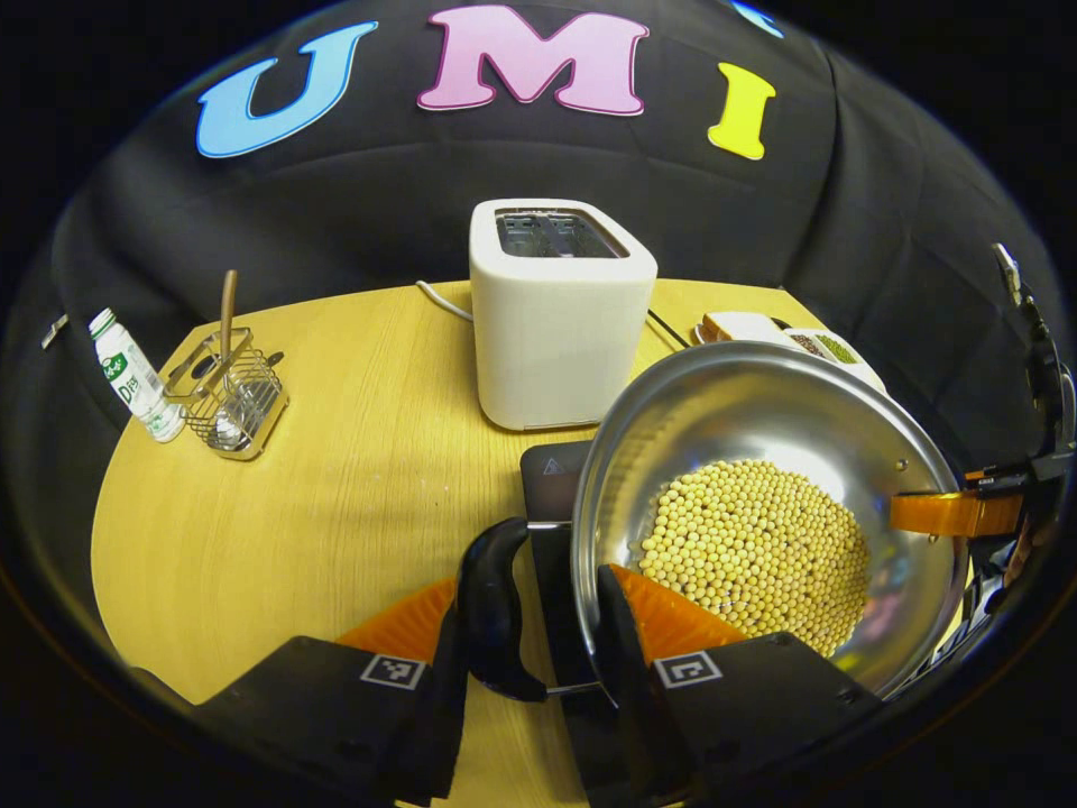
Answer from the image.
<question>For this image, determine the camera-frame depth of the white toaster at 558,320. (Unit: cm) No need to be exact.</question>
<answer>22</answer>
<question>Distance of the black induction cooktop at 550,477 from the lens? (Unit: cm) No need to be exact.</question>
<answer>22</answer>
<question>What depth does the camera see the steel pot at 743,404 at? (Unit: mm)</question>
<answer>205</answer>
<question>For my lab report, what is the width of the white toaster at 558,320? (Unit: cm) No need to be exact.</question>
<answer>12</answer>
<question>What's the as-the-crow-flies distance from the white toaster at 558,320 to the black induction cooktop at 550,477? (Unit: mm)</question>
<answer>110</answer>
